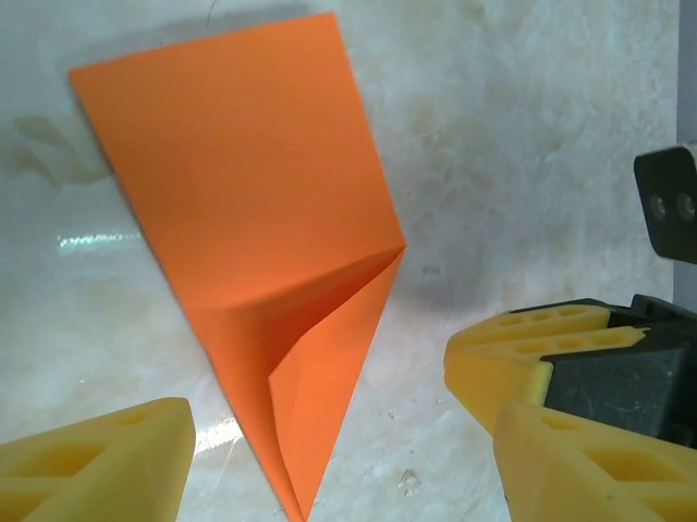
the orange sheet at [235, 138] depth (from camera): 15.8 centimetres
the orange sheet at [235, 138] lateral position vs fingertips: left by 4.0 centimetres
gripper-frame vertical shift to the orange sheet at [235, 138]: up by 4.5 centimetres
